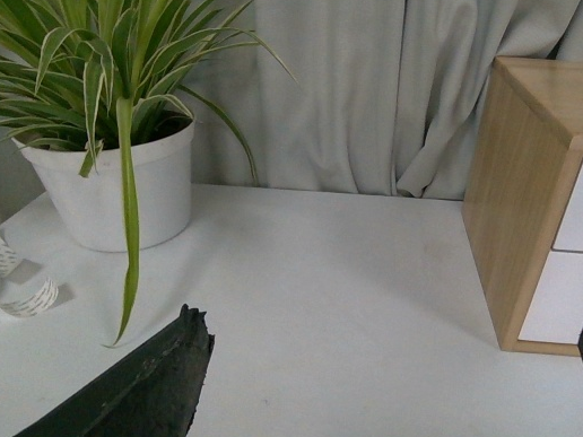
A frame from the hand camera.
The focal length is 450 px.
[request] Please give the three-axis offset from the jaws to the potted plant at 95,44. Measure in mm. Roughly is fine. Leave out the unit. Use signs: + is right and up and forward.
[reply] (-190, 32, 273)
